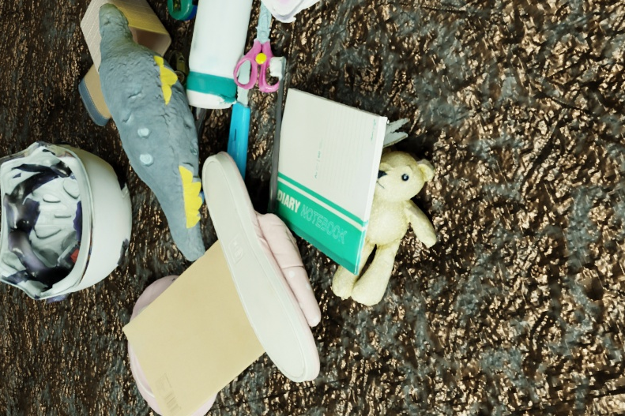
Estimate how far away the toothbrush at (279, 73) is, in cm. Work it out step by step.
Edges: (277, 56), (275, 211)
Physical size across the line of sight: about 17.7 cm
Apparent size = sqrt((277 - 275)^2 + (211 - 56)^2) = 155 px
Focal length: about 730 px
Depth = focal length * physical size / apparent size = 730 * 17.7 / 155 = 83.4 cm
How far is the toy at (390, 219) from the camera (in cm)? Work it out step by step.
Edges: (425, 159), (366, 305)
Physical size across the line of sight: about 15.1 cm
Apparent size = sqrt((425 - 366)^2 + (305 - 159)^2) = 157 px
Depth = focal length * physical size / apparent size = 730 * 15.1 / 157 = 70.2 cm
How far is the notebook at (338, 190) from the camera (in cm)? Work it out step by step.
Edges: (338, 102), (310, 244)
Physical size across the line of sight: about 14.9 cm
Apparent size = sqrt((338 - 310)^2 + (244 - 102)^2) = 145 px
Depth = focal length * physical size / apparent size = 730 * 14.9 / 145 = 75.0 cm
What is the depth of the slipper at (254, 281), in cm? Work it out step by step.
Edges: (211, 156), (301, 381)
Physical size across the line of sight: about 27.0 cm
Apparent size = sqrt((301 - 211)^2 + (381 - 156)^2) = 242 px
Depth = focal length * physical size / apparent size = 730 * 27.0 / 242 = 81.4 cm
